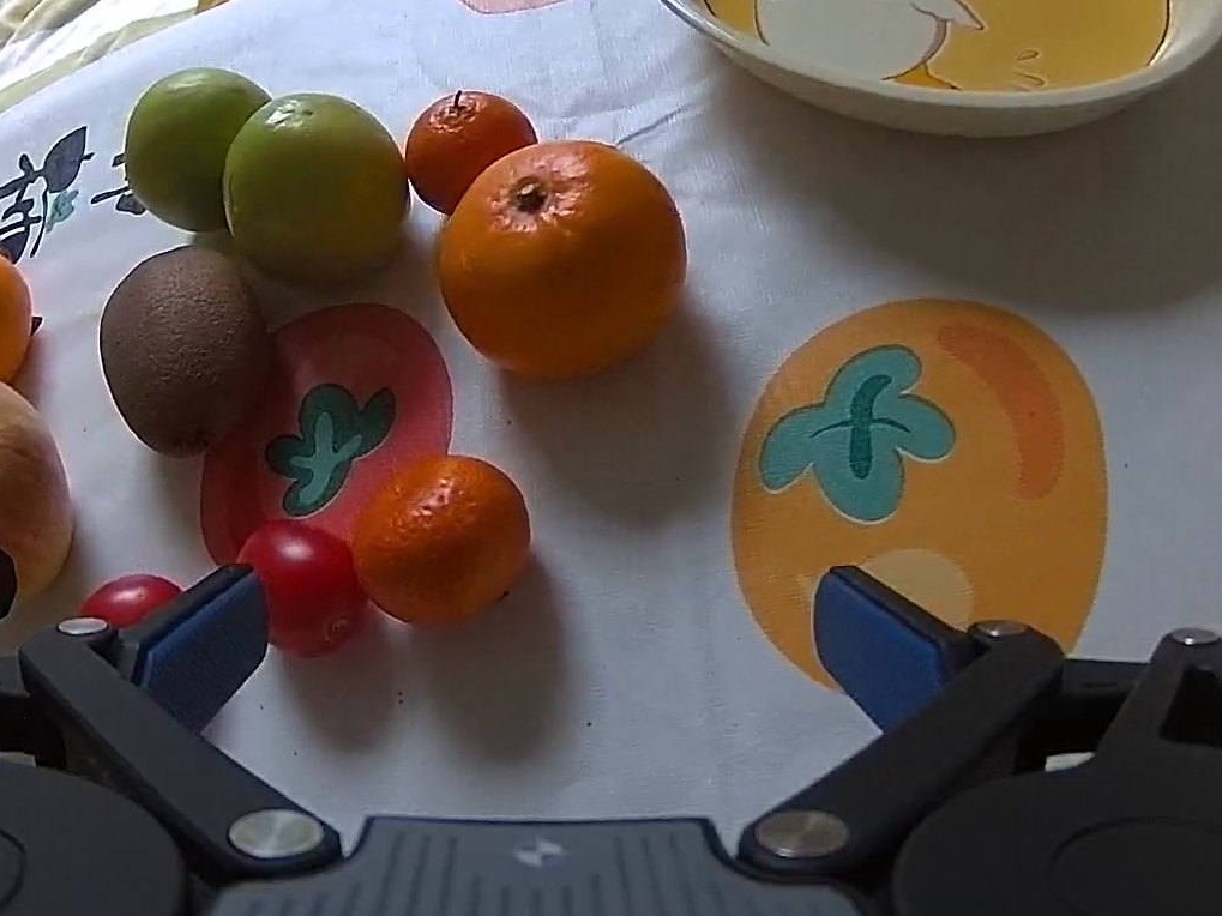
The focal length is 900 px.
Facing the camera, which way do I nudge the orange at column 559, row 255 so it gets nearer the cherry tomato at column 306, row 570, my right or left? Right.
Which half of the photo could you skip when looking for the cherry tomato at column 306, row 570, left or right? Right.
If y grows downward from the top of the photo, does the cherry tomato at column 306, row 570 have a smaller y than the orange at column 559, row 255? No.
